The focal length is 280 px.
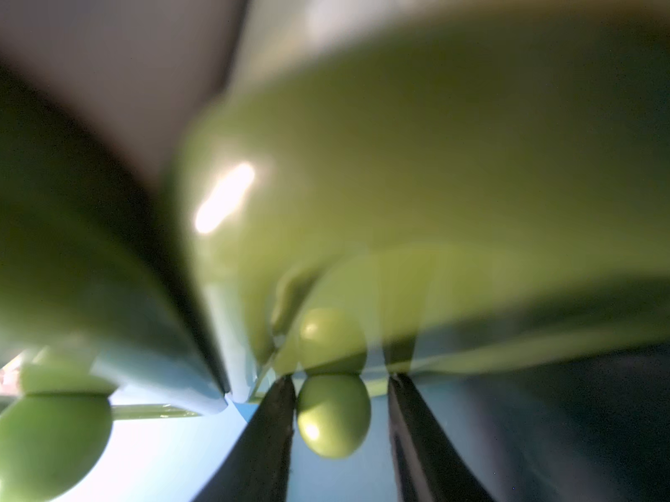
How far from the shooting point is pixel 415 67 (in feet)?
0.120

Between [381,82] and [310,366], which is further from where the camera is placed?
[310,366]

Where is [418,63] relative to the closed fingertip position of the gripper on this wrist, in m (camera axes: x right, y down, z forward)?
(0.008, -0.072, -0.059)

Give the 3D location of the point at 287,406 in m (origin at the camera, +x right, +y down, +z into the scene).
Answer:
(-0.014, 0.043, 0.085)

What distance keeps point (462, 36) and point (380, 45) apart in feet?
0.033

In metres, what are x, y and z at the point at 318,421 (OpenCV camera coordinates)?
(-0.005, 0.048, 0.086)

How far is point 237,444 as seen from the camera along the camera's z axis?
6.7cm

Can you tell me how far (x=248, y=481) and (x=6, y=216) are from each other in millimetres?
60

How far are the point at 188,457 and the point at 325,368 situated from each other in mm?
838

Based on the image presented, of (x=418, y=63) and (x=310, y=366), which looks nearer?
(x=418, y=63)

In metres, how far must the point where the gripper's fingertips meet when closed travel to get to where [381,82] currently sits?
0.091

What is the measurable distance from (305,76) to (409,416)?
79 mm

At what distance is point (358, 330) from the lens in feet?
0.237

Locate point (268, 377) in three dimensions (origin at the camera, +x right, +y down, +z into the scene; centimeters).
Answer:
(-2.3, 4.2, 10.0)

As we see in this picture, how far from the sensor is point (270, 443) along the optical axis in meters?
0.069

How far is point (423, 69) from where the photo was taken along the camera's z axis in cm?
3.7

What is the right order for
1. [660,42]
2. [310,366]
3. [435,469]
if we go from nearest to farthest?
[660,42] → [435,469] → [310,366]

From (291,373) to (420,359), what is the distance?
0.043 m

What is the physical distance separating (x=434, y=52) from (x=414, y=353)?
72 mm

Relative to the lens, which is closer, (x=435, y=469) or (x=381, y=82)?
(x=381, y=82)

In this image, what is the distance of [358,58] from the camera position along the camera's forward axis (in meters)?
0.037

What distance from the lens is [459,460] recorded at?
0.212 ft

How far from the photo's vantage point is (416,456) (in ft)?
0.219

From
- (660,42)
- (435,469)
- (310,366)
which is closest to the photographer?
(660,42)

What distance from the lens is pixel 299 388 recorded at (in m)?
0.103
